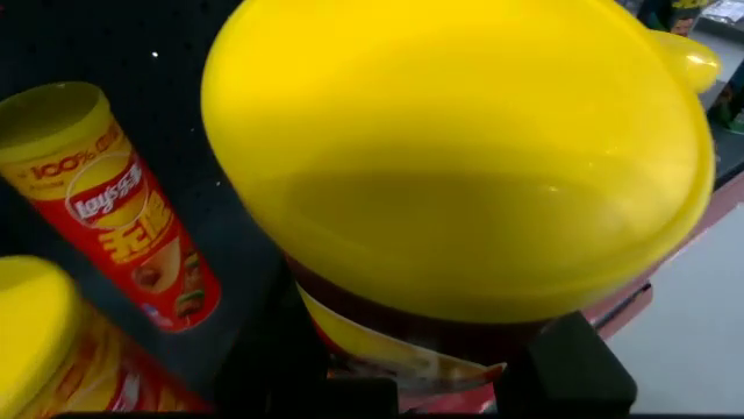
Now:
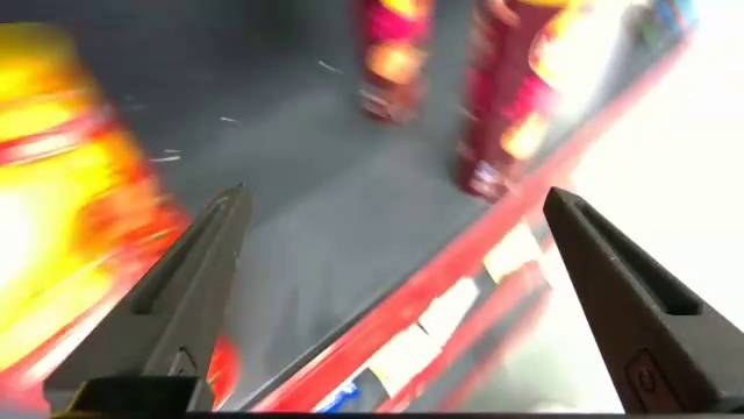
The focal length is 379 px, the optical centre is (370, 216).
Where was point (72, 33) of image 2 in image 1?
[117, 91]
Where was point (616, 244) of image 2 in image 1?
on the gripper
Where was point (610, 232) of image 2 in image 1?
on the gripper
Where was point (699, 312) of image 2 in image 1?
on the gripper
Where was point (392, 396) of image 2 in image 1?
out of view
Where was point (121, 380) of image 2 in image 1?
on the gripper
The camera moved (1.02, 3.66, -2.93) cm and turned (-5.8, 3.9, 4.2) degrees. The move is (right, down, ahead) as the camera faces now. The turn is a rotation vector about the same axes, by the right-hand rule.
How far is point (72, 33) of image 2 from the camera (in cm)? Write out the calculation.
In image 1: (117, 91)
Lens distortion: small
With the camera's turn undone = (117, 91) rotated by (5.8, -3.9, -4.2) degrees = (56, 61)
Disparity in y = 61 - 33 = 28 px
Pixels from centre = 61 - 216 = -155 px
Depth = (focal length * move down - pixels from centre * move ahead) / disparity = (379 * 3.66 - (-155) * (-2.93)) / 28 = (1387.14 - 454.15) / 28 = 932.99 / 28 = 33.3 cm
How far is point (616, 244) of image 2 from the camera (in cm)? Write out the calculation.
In image 1: it moves with the camera, so can't triangulate
Depth ~ 9.7 cm
